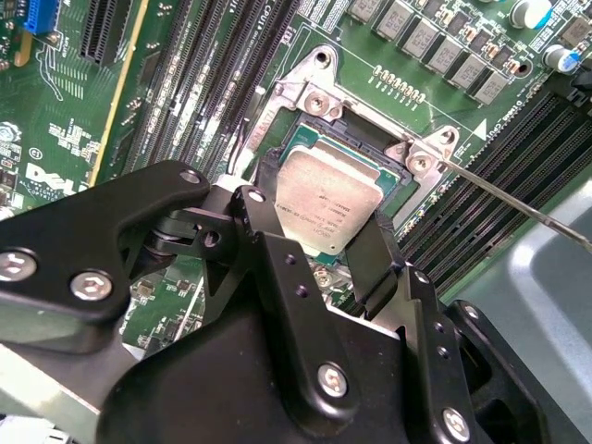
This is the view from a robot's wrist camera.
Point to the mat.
not found
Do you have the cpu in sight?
yes
